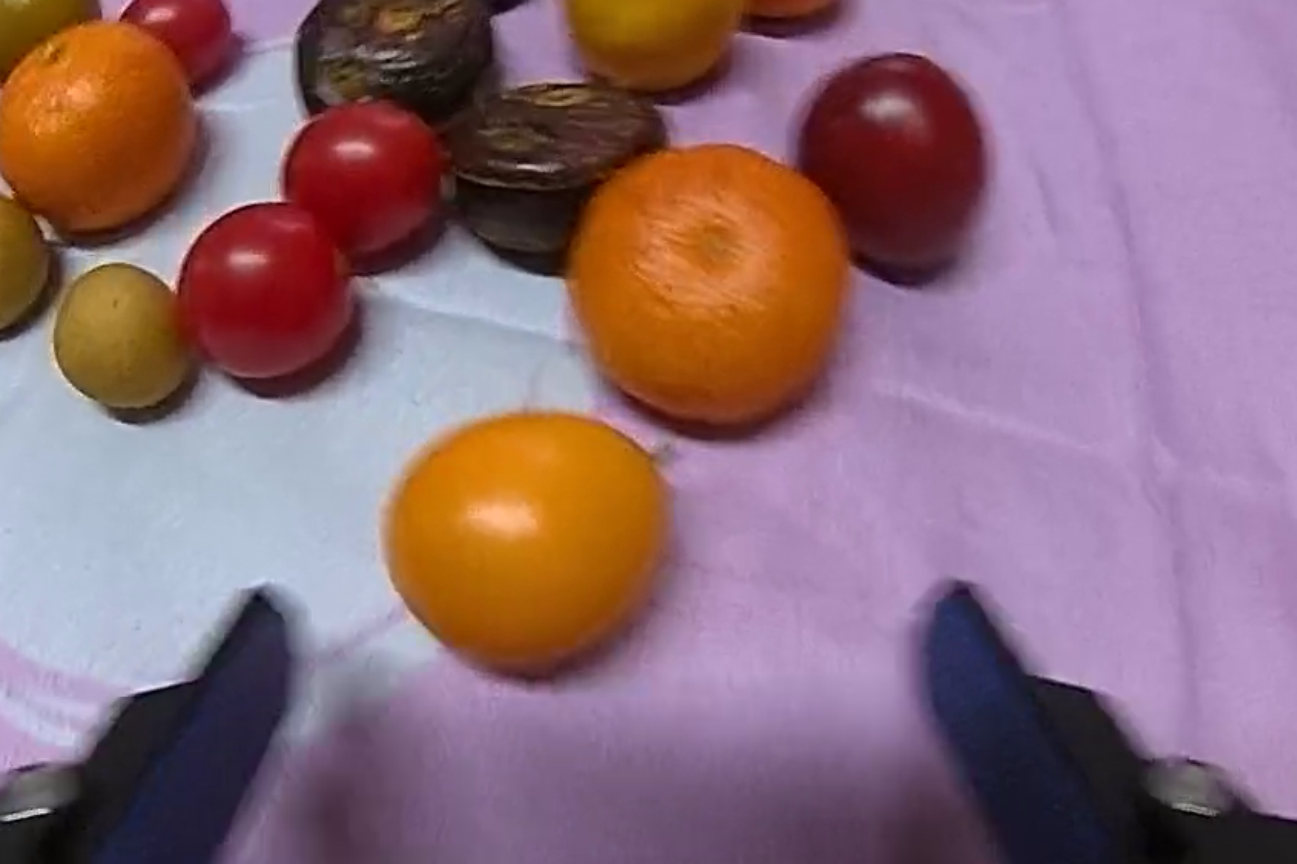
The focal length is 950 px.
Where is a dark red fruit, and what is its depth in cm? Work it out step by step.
Position in the image: (894, 138)
Edge pixels: (842, 67), (958, 249)
Apparent size = sqrt((958 - 842)^2 + (249 - 67)^2) = 216 px
True size: about 3.9 cm
Distance = focal length * true size / apparent size = 950 * 3.9 / 216 = 17.2 cm
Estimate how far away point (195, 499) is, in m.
0.150
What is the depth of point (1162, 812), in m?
0.066
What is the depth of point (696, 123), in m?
0.200
